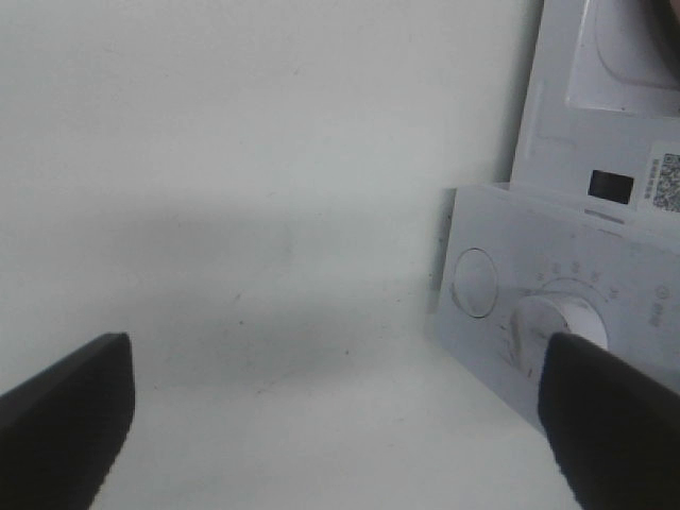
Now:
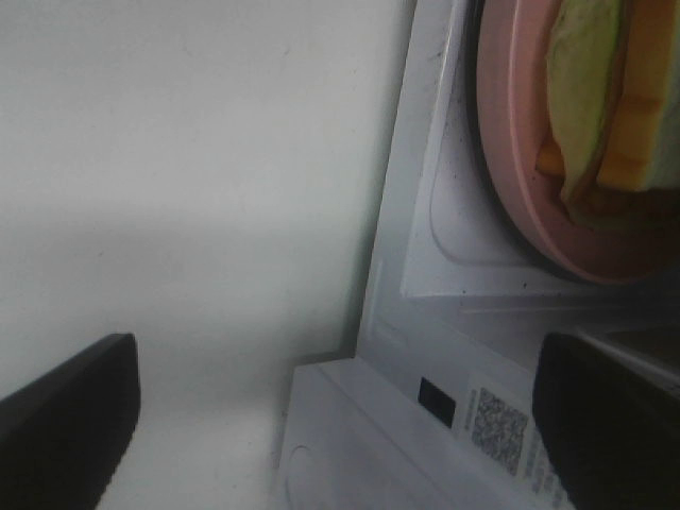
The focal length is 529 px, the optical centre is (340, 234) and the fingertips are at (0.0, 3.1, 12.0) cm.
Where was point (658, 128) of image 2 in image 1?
out of view
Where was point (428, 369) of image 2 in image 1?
[599, 160]
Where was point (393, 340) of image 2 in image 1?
[557, 149]
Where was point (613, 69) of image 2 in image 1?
out of view
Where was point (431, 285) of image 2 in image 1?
[596, 99]
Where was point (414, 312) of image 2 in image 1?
[581, 115]
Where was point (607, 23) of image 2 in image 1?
out of view
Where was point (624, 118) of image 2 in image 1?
out of view
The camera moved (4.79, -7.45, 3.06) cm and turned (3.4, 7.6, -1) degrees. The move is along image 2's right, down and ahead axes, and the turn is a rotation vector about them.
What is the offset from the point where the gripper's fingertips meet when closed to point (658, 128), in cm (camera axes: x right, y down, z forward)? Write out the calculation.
Same point in image 1: out of view, so can't triangulate
Depth ≈ 22.7 cm
Right of the camera ≈ 13.5 cm
Down from the camera ≈ -4.5 cm
Offset = (right, down, depth) − fingertips = (13.5, -4.5, 22.7) − (0.0, 3.1, 12.0) = (13.5, -7.6, 10.7) cm
Between the fingers? no
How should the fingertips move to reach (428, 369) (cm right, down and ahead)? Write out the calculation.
Same point in image 1: (599, 160)
Lens distortion: small
Without the rotation = (599, 160) rotated by (-3.4, -7.6, 1) degrees = (516, 199)
Shift in y = 199 − 369 = -170 px
Pixels from centre = 199 − 234 = -35 px
Depth = (focal length × move down − pixels from centre × move ahead) / shift = (529 × (-7.45) − (-35) × 3.06) / (-170) = (-3941.05 − (-107.1)) / (-170) = -3833.95 / (-170) = 22.6 cm
Right of the camera = (x − centre x) × depth / focal length = (428 − 340) × 22.6 / 529 = 3.8 cm
Down from the camera = (y − centre y) × depth / focal length = (369 − 234) × 22.6 / 529 = 5.8 cm
Offset = (right, down, depth) − fingertips = (3.8, 5.8, 22.6) − (0.0, 3.1, 12.0) = (3.8, 2.7, 10.6) cm
Between the fingers? no
